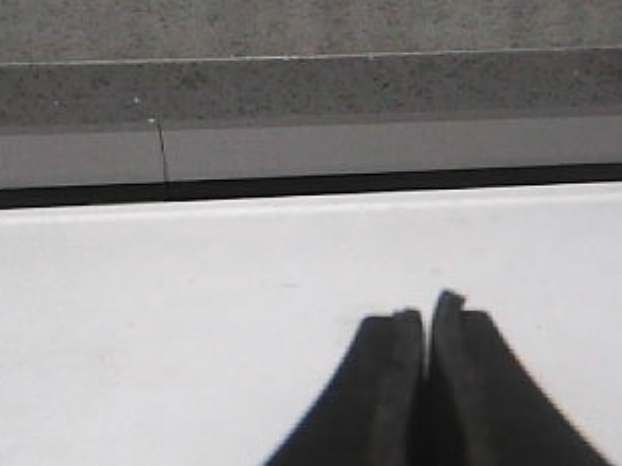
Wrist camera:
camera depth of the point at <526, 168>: 612 mm
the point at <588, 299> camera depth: 519 mm
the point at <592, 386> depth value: 466 mm
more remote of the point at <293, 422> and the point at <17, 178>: The point at <17, 178>
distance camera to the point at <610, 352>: 484 mm
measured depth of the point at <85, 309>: 540 mm
